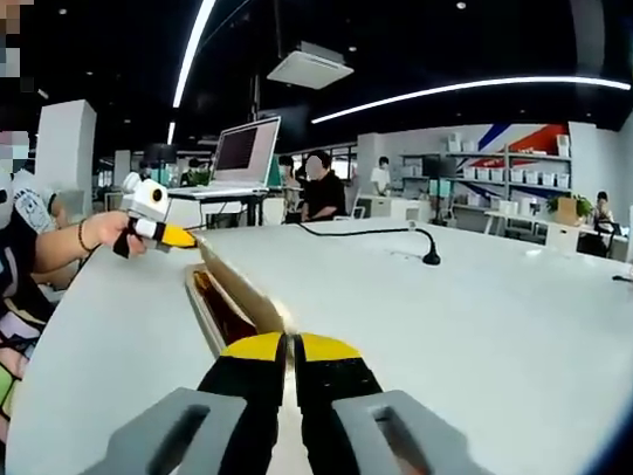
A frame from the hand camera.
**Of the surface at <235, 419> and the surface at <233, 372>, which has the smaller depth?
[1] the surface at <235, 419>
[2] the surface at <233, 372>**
1

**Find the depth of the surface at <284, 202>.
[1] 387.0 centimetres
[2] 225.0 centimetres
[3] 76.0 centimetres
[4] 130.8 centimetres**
2

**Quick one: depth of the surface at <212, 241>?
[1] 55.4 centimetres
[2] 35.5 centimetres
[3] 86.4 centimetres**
1

